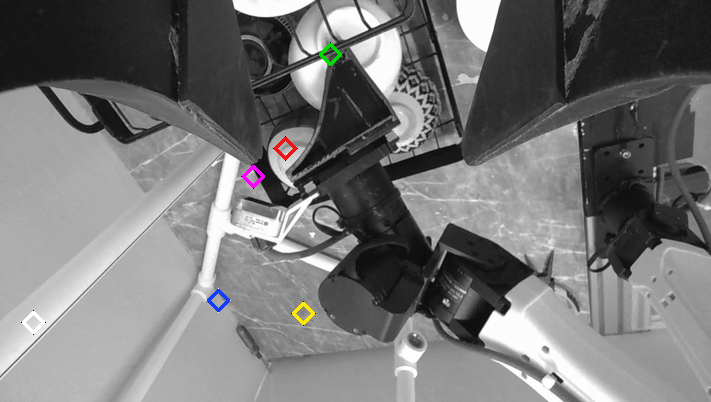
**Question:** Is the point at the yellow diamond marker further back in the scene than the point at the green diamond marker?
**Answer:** Yes.

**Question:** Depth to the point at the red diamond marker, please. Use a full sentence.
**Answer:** The point at the red diamond marker has a depth from the camera of 47.2 cm.

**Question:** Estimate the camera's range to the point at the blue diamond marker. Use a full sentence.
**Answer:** Along the camera's viewing axis, the point at the blue diamond marker is 78.9 cm out.

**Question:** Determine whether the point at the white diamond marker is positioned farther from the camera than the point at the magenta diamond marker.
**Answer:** No.

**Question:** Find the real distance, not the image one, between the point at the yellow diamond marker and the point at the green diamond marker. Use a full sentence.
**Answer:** Measured in 3D, the distance from the point at the yellow diamond marker to the point at the green diamond marker is 60.1 cm.

